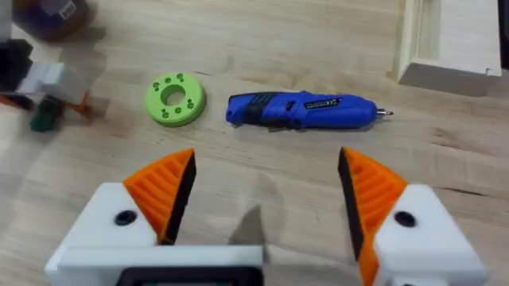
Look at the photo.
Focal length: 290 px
Question: Would you mind estimating how wide the blue screwdriver @ 302,110 is (metres)? A rough figure will do.
Answer: about 0.05 m

Question: How long is the blue screwdriver @ 302,110 in reality (metres)? A rough figure will do.
Answer: about 0.23 m

